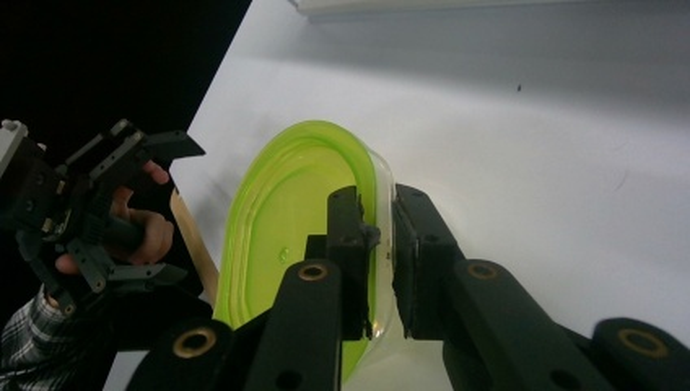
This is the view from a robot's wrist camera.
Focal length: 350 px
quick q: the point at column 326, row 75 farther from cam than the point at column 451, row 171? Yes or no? Yes
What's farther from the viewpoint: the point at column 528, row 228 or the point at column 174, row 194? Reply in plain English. The farther one is the point at column 174, row 194.
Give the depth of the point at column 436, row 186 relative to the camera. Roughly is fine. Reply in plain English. 7 inches or so.
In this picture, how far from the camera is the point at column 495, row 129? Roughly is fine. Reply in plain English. It's roughly 6 inches from the lens.
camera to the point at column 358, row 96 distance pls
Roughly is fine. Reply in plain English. That's 9 inches.
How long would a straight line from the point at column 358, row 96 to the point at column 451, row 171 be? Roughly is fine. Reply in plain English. About 4 inches, straight-line.
